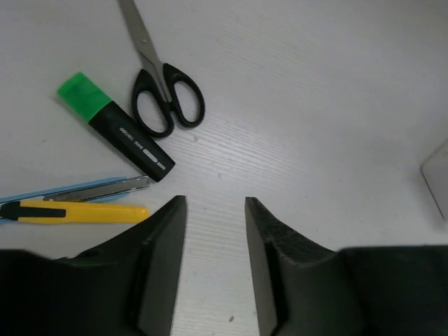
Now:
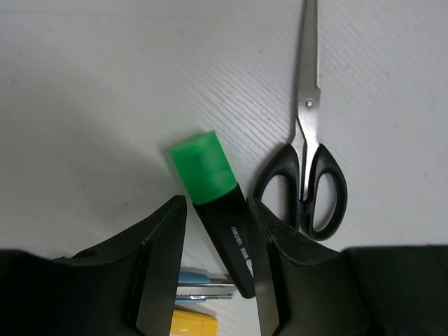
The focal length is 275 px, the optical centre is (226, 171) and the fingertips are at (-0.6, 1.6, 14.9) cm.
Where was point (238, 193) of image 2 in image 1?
[114, 105]
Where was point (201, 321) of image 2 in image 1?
[132, 208]
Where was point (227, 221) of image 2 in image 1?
[115, 125]
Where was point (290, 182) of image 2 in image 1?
[154, 93]
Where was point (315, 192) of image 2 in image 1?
[175, 95]
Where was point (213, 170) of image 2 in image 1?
[89, 94]
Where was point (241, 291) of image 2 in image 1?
[152, 177]
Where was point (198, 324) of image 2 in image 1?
[130, 211]
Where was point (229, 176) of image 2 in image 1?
[102, 96]
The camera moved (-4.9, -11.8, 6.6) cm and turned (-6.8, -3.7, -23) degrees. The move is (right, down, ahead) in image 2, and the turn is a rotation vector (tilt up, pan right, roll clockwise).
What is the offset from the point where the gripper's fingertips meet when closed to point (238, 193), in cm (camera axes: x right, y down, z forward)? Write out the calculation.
In image 1: (114, 105)
Lens distortion: small
Without the rotation = (114, 105) rotated by (6.8, 3.7, 23) degrees = (171, 35)
Disparity in y = 35 - 193 = -158 px
Pixels from centre = 35 - 171 = -136 px
Depth = (focal length * move down - pixels from centre * move ahead) / disparity = (275 * (-11.8) - (-136) * 6.6) / (-158) = (-3245 - (-897.6)) / (-158) = -2347.4 / (-158) = 14.9 cm
Right of the camera = (x - centre x) * depth / focal length = (238 - 226) * 14.9 / 275 = 0.7 cm
Down from the camera = (y - centre y) * depth / focal length = (193 - 171) * 14.9 / 275 = 1.2 cm
From the fingertips = (right, down, depth) - fingertips = (0.7, 1.2, 14.9) - (-0.6, 1.6, 14.9) = (1.3, -0.4, 0.0) cm
Between the fingers? yes
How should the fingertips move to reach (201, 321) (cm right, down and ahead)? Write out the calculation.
In image 1: (132, 208)
Lens distortion: small
Without the rotation = (132, 208) rotated by (6.8, 3.7, 23) degrees = (151, 140)
Disparity in y = 140 - 321 = -181 px
Pixels from centre = 140 - 171 = -31 px
Depth = (focal length * move down - pixels from centre * move ahead) / disparity = (275 * (-11.8) - (-31) * 6.6) / (-181) = (-3245 - (-204.6)) / (-181) = -3040.4 / (-181) = 16.8 cm
Right of the camera = (x - centre x) * depth / focal length = (201 - 226) * 16.8 / 275 = -1.5 cm
Down from the camera = (y - centre y) * depth / focal length = (321 - 171) * 16.8 / 275 = 9.2 cm
From the fingertips = (right, down, depth) - fingertips = (-1.5, 9.2, 16.8) - (-0.6, 1.6, 14.9) = (-0.9, 7.6, 1.9) cm
Between the fingers? no
